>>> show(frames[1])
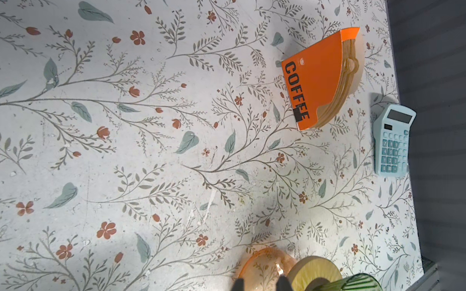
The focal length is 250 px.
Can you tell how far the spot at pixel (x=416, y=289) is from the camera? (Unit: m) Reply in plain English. Somewhere near 0.558 m.
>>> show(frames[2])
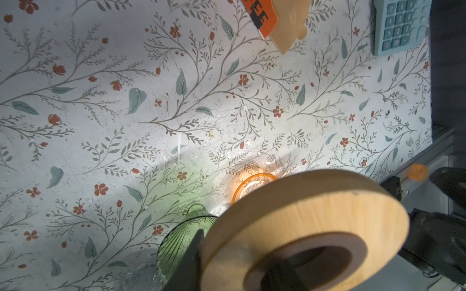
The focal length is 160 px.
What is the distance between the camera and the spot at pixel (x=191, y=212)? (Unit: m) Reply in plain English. Maybe 0.262 m.
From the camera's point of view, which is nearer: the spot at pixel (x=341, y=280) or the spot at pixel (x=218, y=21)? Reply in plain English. Going with the spot at pixel (x=341, y=280).
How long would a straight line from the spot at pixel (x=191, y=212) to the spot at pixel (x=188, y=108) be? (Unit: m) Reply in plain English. Around 0.154 m, point to point.
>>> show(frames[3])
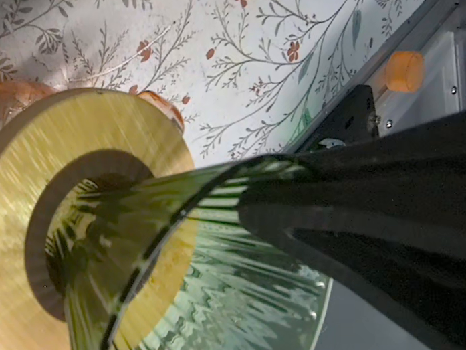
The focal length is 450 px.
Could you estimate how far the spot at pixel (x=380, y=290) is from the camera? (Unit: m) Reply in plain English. About 0.151 m from the camera.
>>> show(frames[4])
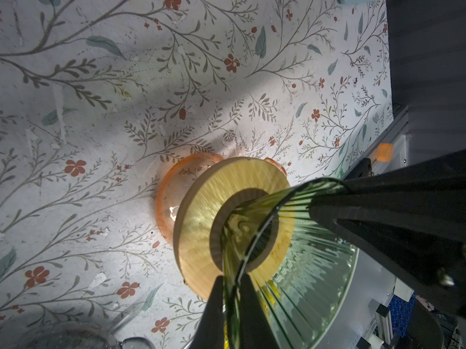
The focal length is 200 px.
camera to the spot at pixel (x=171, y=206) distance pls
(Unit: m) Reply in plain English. Its depth is about 0.209 m.
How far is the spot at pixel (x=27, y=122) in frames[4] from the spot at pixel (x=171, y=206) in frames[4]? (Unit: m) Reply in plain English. approx 0.127 m
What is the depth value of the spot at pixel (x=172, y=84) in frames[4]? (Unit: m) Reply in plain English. It's about 0.191 m away.
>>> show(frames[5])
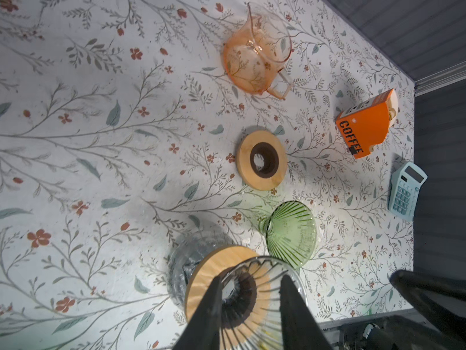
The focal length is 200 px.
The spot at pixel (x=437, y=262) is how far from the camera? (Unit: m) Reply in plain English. Depth: 0.565 m.
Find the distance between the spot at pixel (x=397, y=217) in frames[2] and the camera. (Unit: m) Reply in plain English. That's 0.067 m.
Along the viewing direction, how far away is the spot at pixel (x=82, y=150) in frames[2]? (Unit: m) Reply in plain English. About 0.205 m.
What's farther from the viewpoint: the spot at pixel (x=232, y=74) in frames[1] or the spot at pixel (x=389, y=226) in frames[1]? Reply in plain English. The spot at pixel (x=389, y=226) in frames[1] is further away.
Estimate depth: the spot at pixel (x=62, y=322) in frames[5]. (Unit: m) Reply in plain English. 0.246 m, roughly.
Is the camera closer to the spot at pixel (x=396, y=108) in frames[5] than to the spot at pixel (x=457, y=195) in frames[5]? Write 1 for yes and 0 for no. 1
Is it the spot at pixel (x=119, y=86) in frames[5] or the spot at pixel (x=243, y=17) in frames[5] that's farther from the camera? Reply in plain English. The more distant is the spot at pixel (x=243, y=17) in frames[5].
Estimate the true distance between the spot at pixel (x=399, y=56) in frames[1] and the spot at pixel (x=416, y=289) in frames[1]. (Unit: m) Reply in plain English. roughly 0.564 m
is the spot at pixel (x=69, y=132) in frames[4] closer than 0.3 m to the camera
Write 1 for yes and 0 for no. 1
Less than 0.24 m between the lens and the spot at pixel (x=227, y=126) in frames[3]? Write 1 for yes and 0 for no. 0
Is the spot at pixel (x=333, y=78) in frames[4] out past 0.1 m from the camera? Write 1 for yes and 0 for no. 1
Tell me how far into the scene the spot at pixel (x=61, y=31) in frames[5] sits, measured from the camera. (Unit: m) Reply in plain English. I'd say 0.267 m.
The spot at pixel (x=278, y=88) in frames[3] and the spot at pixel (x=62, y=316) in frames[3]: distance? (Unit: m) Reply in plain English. Around 0.284 m, point to point.
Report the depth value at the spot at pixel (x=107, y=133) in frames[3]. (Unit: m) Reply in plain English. I'd estimate 0.151 m.
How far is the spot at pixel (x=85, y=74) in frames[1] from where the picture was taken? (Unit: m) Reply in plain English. Roughly 0.280 m from the viewpoint.
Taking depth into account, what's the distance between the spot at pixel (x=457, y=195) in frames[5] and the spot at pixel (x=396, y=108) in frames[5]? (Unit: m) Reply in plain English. roughly 0.427 m
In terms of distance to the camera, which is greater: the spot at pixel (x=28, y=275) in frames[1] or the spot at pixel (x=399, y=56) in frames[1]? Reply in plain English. The spot at pixel (x=399, y=56) in frames[1], it's more distant.
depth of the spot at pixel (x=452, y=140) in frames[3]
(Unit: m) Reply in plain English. Estimated at 0.133 m.
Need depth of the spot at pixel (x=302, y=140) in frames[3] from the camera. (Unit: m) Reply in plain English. 0.438 m, roughly.
